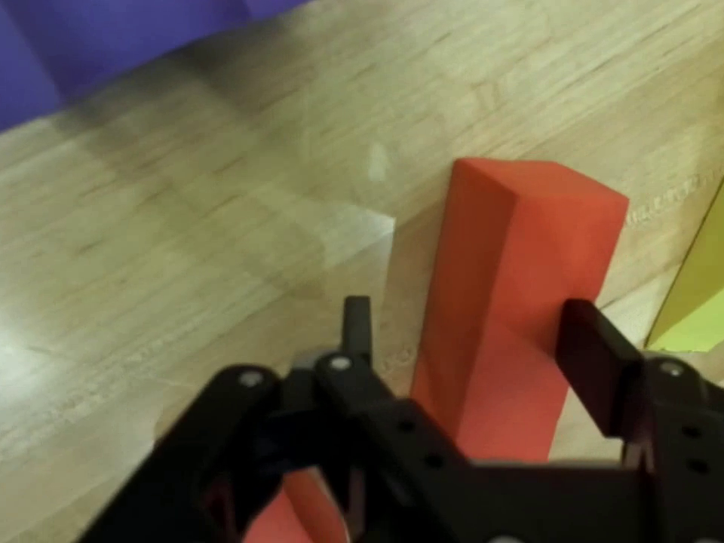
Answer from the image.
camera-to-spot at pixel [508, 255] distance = 0.145 m
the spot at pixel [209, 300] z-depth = 0.169 m
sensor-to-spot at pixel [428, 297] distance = 0.190 m
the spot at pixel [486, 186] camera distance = 0.153 m
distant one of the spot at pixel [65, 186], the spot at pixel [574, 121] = The spot at pixel [574, 121]
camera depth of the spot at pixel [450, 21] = 0.151 m
